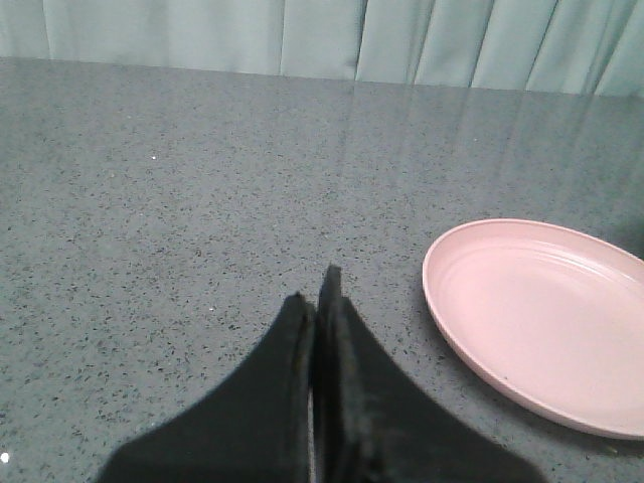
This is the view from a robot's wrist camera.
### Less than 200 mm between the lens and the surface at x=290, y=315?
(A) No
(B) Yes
(B)

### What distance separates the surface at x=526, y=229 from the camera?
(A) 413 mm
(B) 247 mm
(A)

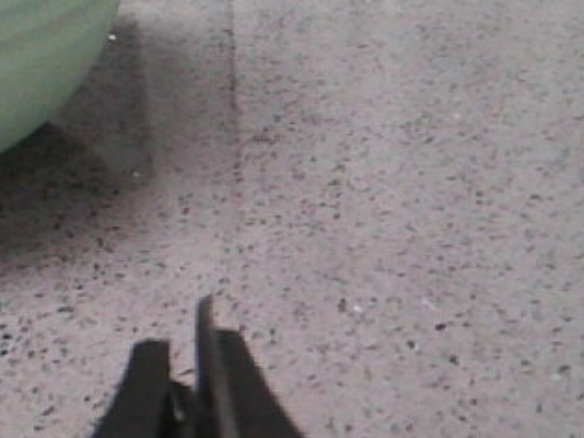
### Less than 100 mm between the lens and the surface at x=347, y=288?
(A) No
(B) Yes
(A)

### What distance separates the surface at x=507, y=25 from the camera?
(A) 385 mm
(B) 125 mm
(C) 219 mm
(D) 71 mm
(A)

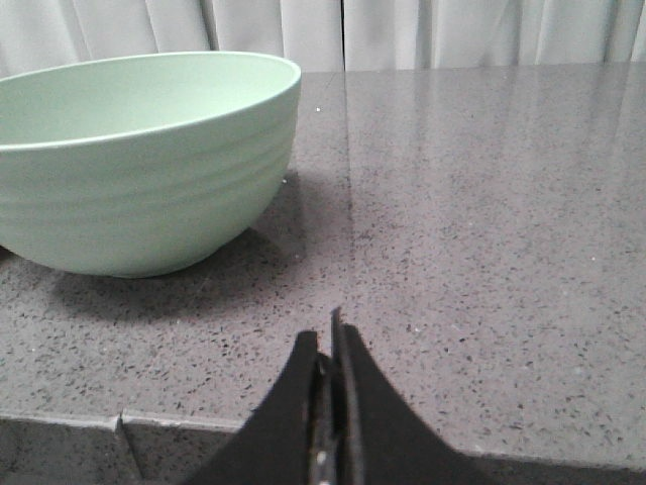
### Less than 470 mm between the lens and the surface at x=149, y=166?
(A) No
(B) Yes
(B)

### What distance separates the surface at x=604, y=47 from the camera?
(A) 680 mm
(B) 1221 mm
(A)

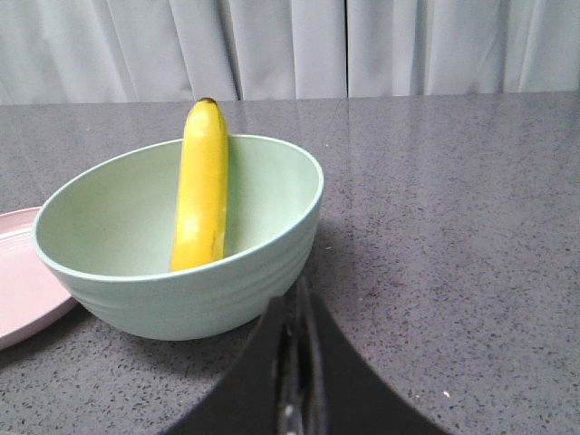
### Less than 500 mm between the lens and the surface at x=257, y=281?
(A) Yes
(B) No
(A)

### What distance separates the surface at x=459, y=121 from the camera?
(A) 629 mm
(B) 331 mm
(A)

